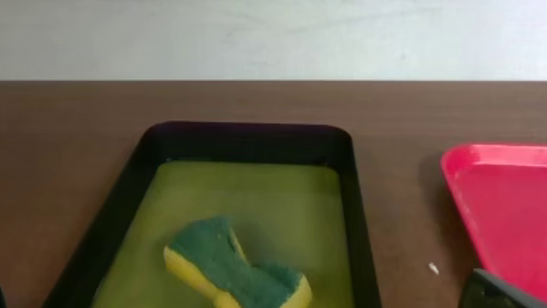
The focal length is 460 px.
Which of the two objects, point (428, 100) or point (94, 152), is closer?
point (94, 152)

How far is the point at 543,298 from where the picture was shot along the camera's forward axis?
1.036 ft

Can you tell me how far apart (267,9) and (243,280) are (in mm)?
399

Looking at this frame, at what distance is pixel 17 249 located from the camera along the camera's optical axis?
348 millimetres

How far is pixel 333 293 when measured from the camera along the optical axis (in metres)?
0.315

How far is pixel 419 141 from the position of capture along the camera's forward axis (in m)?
0.491

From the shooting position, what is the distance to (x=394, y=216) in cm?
38.9

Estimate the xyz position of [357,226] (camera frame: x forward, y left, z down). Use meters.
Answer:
(0.335, -0.058, 0.051)

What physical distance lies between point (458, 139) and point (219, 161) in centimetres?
24.8

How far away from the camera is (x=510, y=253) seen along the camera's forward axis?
1.151 ft

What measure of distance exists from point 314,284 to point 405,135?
239mm

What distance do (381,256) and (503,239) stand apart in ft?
0.312

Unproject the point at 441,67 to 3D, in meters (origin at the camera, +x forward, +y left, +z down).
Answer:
(0.621, -0.219, -0.115)

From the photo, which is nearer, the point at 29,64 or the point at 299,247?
the point at 299,247

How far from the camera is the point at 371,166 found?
0.451 metres

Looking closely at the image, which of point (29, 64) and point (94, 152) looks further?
point (29, 64)

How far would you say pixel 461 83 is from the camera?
620 millimetres

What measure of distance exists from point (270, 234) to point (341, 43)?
1.094 feet

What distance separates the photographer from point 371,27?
1.950 feet

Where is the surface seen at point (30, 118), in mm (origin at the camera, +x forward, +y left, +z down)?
(540, 298, -43)

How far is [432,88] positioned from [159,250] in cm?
41.7

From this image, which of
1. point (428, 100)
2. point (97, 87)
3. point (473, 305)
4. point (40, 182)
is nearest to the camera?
point (473, 305)

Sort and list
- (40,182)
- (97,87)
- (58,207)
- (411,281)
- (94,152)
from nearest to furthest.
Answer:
(411,281), (58,207), (40,182), (94,152), (97,87)
